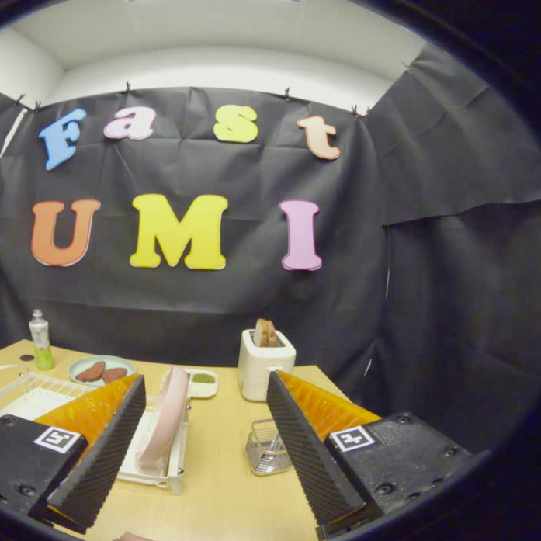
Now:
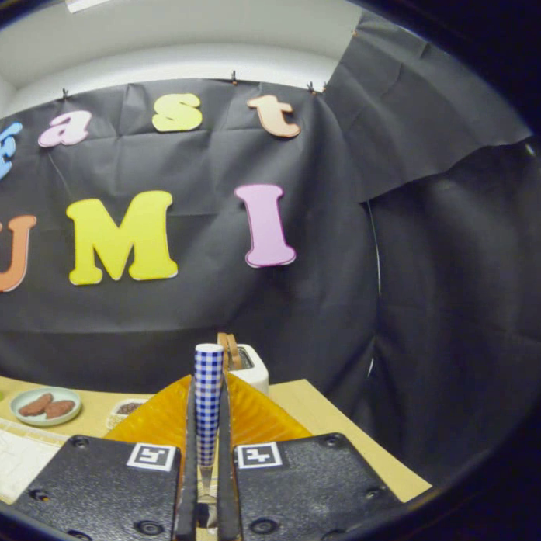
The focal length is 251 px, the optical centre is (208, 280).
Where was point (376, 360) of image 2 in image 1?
[374, 359]
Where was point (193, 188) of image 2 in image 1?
[245, 196]
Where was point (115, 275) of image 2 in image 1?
[171, 262]
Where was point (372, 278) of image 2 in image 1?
[381, 289]
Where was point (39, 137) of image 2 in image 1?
[105, 128]
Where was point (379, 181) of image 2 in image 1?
[400, 209]
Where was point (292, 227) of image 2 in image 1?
[322, 239]
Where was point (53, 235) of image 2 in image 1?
[115, 221]
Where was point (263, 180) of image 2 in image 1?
[304, 197]
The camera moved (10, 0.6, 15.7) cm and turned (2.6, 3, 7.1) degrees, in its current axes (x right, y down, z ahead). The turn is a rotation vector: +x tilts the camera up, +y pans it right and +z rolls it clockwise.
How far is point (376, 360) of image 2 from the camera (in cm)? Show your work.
In image 1: (374, 359)
Lens distortion: too large to triangulate
Estimated depth ~ 73.8 cm
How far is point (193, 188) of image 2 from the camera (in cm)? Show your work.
In image 1: (245, 196)
Lens distortion: too large to triangulate
Estimated depth ~ 74.3 cm
